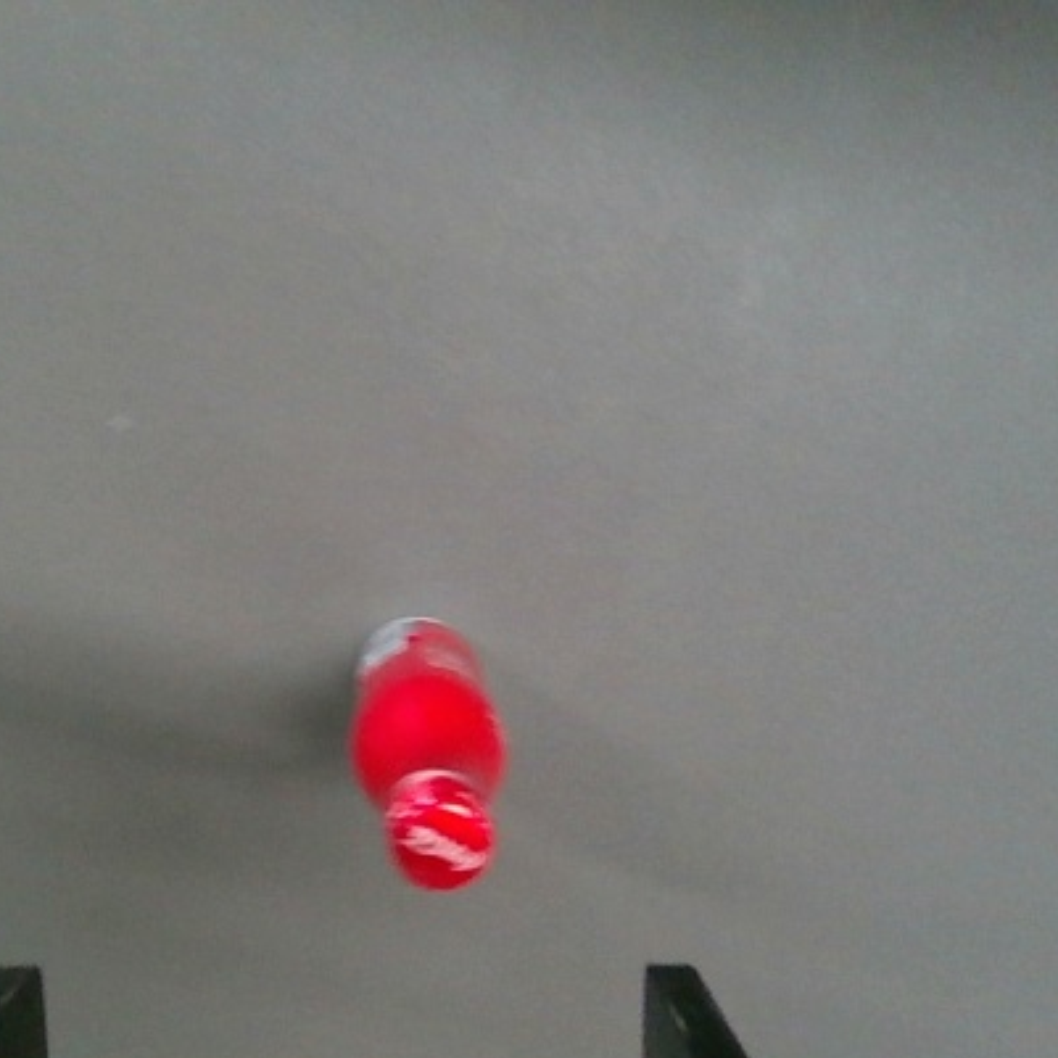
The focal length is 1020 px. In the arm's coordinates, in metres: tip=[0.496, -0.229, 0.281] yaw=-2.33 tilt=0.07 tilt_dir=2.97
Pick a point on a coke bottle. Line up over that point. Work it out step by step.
Coke bottle: pixel (426, 753)
Going straight down, the gripper lands at: (350, 631)
Offset right in the image: about 0.022 m
Offset up in the image: about -0.008 m
Image right, in the arm's axes = (cos(yaw), sin(yaw)) = (cos(-2.33), sin(-2.33)) = (-0.688, -0.725)
Image up, in the arm's axes = (-sin(yaw), cos(yaw)) = (0.725, -0.688)
Move = offset right * image right + offset up * image up = 0.022 * (-0.688, -0.725) + (-0.008) * (0.725, -0.688) = (-0.021, -0.010) m
Goal = tip + move = (0.496, -0.229) + (-0.021, -0.010) = (0.475, -0.239) m
Length of the move = sqrt((-0.021)^2 + (-0.010)^2) = 0.023 m
Lined up before moving (within 0.02 m)? 0.023 >= 0.02, so no
